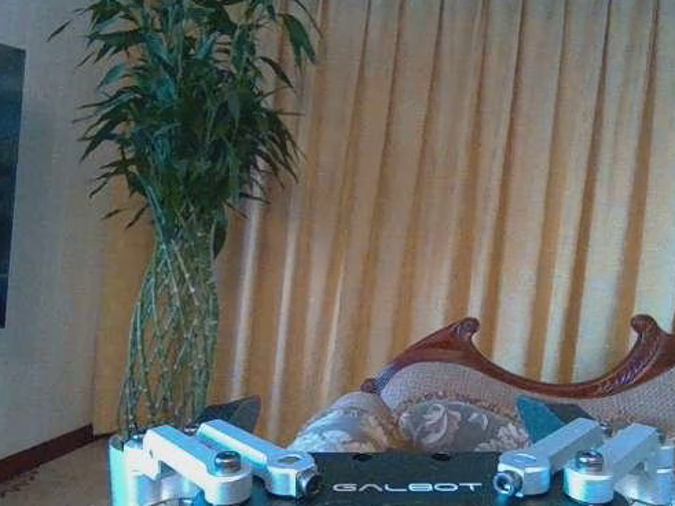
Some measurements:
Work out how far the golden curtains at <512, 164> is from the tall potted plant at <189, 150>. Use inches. 52.5
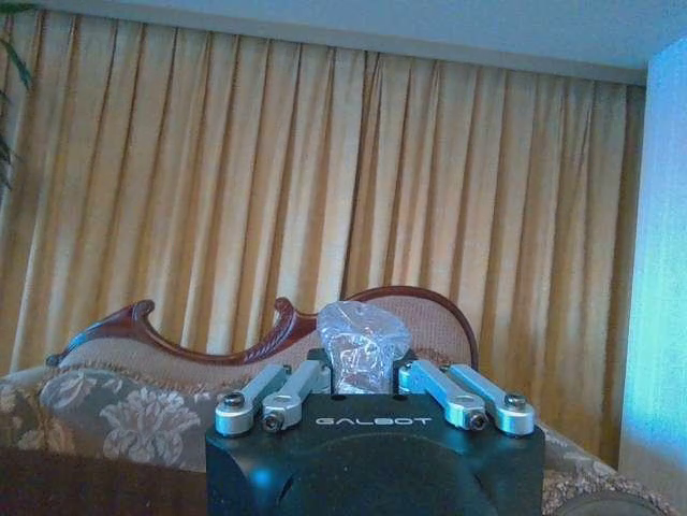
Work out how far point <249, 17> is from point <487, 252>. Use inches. 67.7
